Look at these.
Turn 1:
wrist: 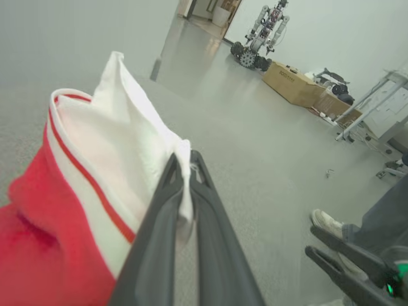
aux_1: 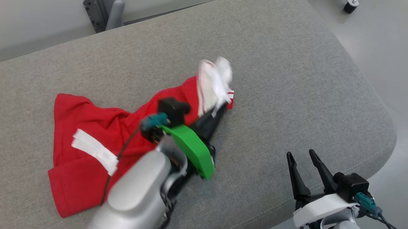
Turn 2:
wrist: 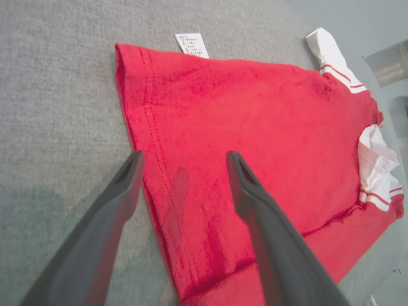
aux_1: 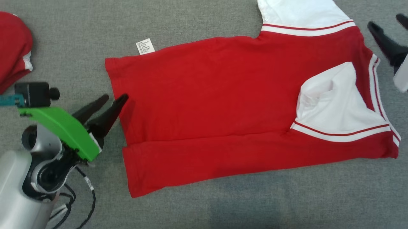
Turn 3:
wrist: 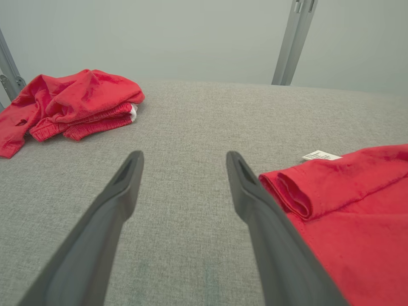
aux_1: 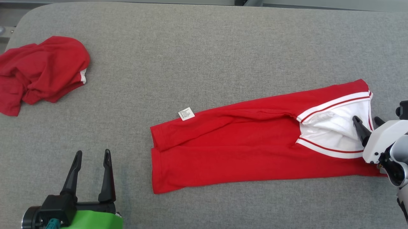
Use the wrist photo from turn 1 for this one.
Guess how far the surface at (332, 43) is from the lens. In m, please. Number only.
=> 2.78
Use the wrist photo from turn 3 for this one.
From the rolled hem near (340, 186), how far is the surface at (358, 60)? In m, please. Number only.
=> 0.64
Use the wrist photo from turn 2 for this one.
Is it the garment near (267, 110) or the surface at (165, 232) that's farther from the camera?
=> garment near (267, 110)
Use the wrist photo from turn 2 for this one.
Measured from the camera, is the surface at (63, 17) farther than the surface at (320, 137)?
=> no
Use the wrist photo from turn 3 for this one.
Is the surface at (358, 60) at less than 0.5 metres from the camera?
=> no
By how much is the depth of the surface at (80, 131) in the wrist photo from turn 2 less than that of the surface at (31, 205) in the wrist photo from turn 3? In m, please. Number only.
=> 0.07
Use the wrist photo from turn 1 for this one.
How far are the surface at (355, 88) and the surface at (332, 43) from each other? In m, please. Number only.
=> 0.66
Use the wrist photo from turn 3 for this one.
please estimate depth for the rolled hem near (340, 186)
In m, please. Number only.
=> 0.19
